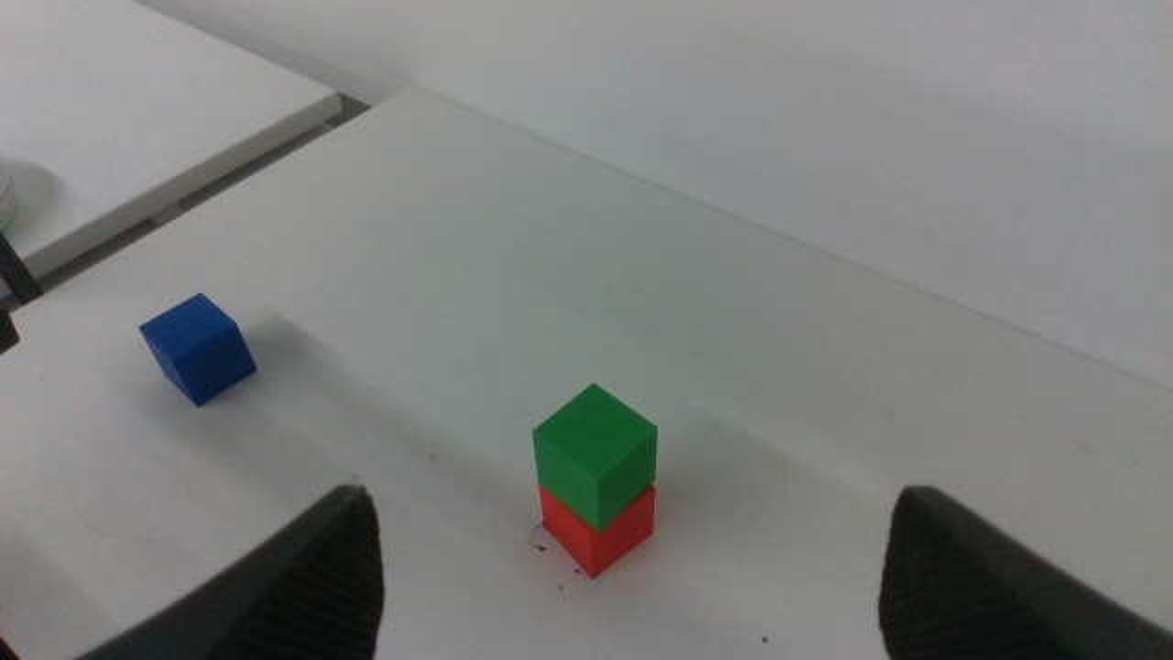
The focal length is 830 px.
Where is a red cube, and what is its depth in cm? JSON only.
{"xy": [600, 525], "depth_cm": 46.4}
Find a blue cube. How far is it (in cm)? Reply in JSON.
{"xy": [198, 345], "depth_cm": 57.2}
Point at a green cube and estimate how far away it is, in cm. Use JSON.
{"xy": [594, 451], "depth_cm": 44.0}
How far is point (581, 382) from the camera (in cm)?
62.5
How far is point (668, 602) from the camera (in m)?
0.495
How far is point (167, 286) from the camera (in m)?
0.696
